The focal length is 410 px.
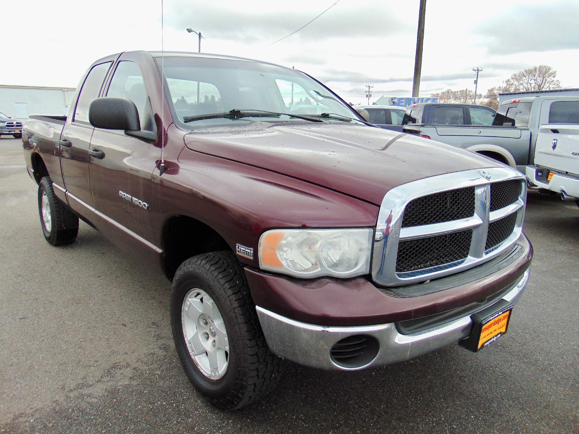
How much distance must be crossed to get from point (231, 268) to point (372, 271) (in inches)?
24.6

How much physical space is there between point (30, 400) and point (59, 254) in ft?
7.80

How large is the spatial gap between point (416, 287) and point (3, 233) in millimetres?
4985

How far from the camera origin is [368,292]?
60.0 inches

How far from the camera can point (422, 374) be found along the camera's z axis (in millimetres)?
2334

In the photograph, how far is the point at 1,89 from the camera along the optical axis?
41.2 meters

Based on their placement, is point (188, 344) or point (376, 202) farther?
point (188, 344)

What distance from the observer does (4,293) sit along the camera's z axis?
3.21 metres

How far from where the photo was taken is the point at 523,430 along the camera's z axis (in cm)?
191

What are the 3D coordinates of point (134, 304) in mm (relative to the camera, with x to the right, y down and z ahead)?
(-1186, 671, 3094)

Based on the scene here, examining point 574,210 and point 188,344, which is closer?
point 188,344

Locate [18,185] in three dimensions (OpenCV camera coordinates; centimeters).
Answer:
(-538, -63, 805)

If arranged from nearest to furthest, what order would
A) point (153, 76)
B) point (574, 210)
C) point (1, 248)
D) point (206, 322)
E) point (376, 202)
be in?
point (376, 202) < point (206, 322) < point (153, 76) < point (1, 248) < point (574, 210)

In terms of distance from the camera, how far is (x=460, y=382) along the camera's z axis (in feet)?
7.41

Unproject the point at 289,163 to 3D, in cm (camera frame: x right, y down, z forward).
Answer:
(0, -23, 177)

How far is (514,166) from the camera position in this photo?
654 centimetres

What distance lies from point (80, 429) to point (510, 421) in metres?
2.03

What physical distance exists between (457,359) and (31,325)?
279 cm

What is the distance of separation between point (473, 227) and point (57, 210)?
12.6 ft

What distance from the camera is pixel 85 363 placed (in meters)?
2.35

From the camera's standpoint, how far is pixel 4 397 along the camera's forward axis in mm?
2049

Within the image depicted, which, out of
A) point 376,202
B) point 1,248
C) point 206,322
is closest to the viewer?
point 376,202

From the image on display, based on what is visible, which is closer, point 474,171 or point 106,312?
point 474,171
